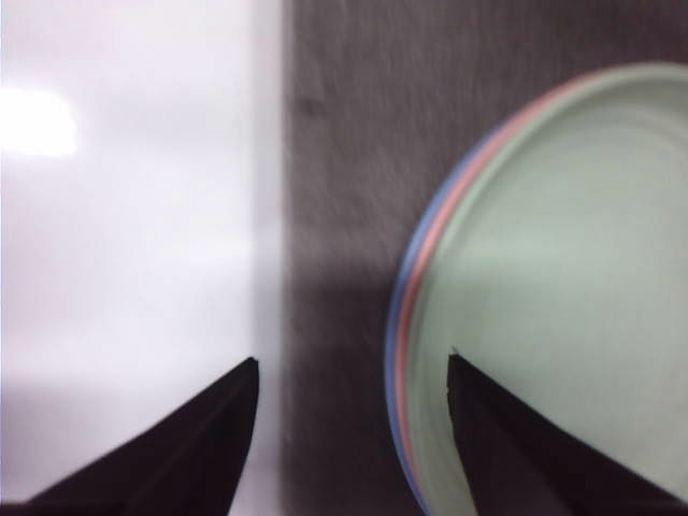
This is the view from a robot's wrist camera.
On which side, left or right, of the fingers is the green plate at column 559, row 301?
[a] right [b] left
a
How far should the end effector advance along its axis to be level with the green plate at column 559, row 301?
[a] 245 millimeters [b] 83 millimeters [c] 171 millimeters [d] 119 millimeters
b
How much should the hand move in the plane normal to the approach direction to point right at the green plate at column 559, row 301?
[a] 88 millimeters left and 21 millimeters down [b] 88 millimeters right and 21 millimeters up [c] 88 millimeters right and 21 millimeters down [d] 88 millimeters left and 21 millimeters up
c
